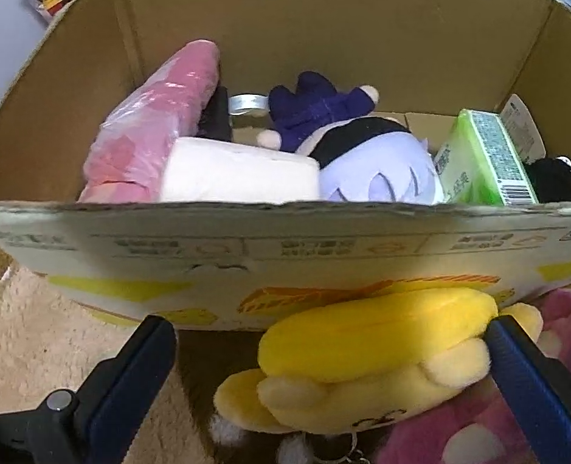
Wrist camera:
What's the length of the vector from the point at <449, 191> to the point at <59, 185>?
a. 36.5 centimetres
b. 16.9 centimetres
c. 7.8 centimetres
b
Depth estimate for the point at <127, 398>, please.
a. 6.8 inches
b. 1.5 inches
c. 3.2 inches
c
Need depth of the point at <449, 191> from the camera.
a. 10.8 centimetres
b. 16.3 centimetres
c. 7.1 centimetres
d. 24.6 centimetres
b
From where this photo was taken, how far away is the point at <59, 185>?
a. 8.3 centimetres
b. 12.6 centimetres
b
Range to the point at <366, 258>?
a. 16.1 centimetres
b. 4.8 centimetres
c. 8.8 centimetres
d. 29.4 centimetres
c
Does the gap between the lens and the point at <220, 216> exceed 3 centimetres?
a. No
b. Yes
b
